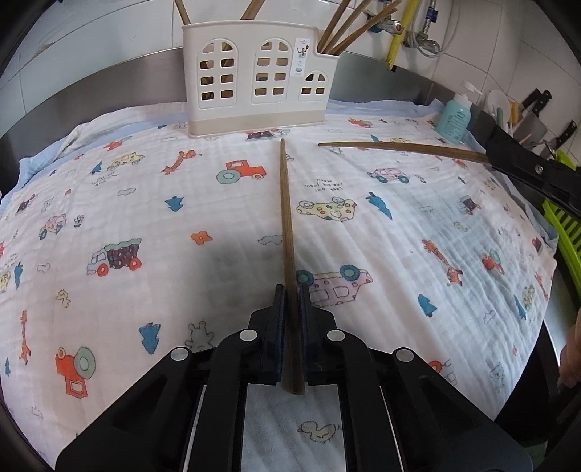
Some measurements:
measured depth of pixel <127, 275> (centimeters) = 12
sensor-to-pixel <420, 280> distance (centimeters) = 15
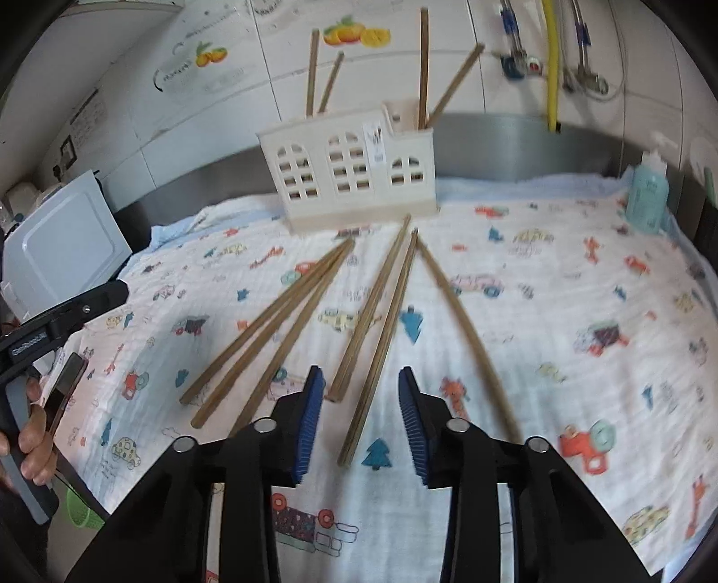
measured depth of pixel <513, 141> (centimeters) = 33
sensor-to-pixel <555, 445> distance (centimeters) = 11
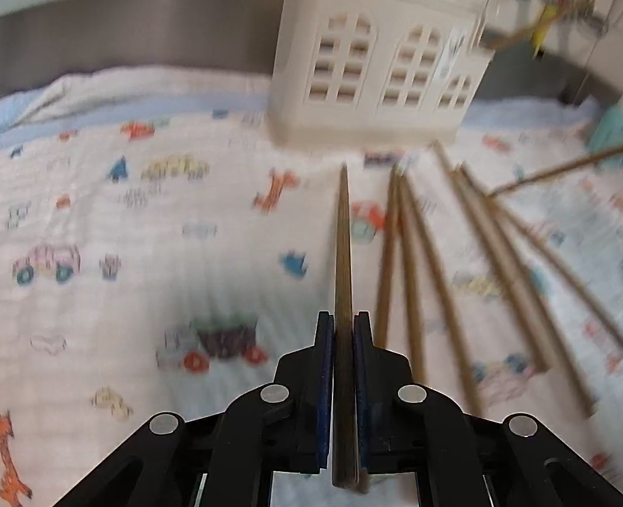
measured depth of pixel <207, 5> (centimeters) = 27
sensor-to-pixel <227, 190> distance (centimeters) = 24
